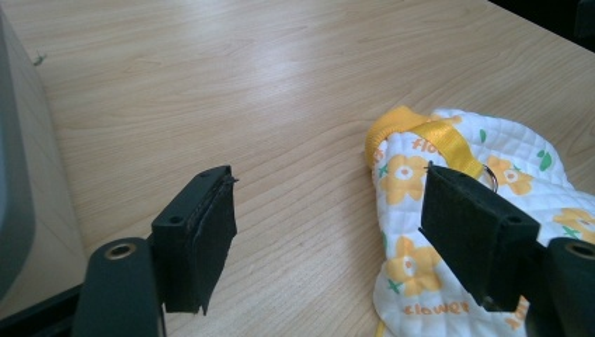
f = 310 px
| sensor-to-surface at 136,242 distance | 6.8 cm. |
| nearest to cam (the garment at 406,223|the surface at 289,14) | The garment at 406,223. |
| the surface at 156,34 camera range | 31.1 cm. |
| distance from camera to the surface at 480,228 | 7.5 cm. |
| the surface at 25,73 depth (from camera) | 19.8 cm. |
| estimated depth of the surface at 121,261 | 6.2 cm. |
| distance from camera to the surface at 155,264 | 6.8 cm. |
